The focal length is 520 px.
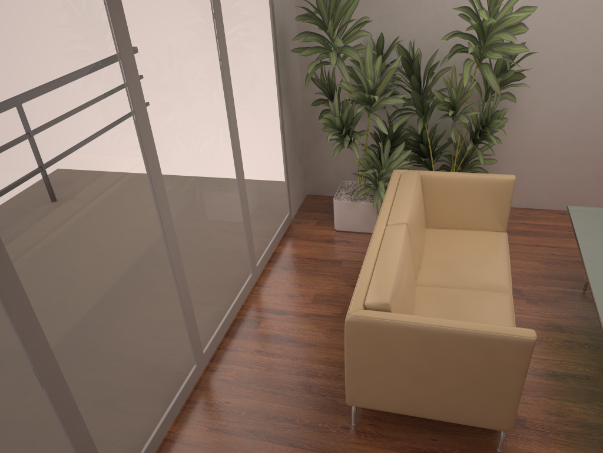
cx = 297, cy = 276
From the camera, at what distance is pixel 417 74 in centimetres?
402

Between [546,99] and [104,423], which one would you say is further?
[546,99]

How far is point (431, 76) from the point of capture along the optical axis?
420 cm

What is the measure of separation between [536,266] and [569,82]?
1.52 m

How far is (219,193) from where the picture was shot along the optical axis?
3.35 m

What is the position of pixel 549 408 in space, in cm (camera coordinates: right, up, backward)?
(143, -75, -296)

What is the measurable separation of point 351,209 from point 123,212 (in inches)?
102

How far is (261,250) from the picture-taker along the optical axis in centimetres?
423

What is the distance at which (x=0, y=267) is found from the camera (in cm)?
174

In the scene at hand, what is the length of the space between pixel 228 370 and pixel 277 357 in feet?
1.08

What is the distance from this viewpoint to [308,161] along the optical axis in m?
5.23

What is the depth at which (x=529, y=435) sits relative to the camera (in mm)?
2822

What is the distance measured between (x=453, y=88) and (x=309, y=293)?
179cm

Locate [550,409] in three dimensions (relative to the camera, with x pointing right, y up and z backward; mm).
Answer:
(1439, -749, -2955)

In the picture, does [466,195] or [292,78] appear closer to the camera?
[466,195]

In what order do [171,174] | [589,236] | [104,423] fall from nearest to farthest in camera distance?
[104,423], [171,174], [589,236]

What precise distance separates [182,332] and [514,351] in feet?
5.90

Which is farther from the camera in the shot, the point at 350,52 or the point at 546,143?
the point at 546,143

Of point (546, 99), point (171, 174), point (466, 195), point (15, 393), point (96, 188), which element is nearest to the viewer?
point (15, 393)

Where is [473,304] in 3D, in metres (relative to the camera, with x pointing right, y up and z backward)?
(1.05, -0.16, -3.10)

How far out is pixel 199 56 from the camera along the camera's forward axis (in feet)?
9.54

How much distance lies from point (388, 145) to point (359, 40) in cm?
97

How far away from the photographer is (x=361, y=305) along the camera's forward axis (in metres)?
2.56
